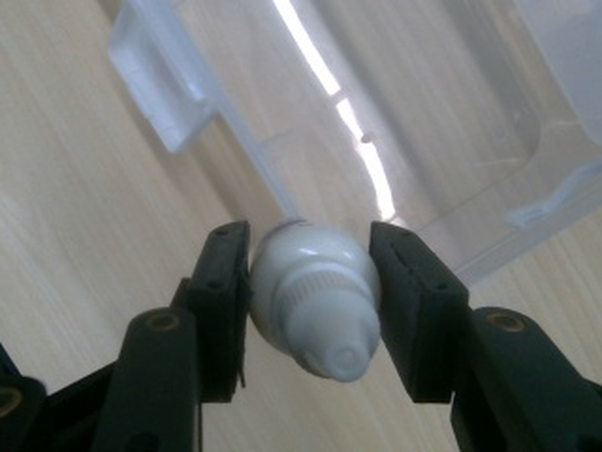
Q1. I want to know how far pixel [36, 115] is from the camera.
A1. 260 mm

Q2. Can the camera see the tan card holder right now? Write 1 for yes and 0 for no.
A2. 0

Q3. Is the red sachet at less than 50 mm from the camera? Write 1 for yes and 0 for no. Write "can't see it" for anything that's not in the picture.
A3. can't see it

